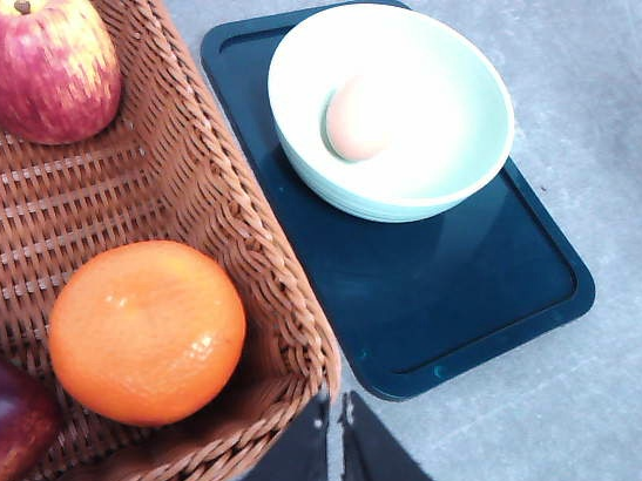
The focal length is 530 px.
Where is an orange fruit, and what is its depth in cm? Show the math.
Location: (147, 322)
Opposite edges: (63, 289), (231, 373)
Size in pixels = √((231 − 63)² + (373 − 289)²) = 188 px
Physical size ≈ 7.3 cm
Depth = focal length × physical size / size in pixels = 530 × 7.3 / 188 = 20.6 cm
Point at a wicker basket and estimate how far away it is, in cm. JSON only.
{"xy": [166, 175], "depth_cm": 28.5}
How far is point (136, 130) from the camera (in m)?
0.302
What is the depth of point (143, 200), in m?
0.291
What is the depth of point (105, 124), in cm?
28.1
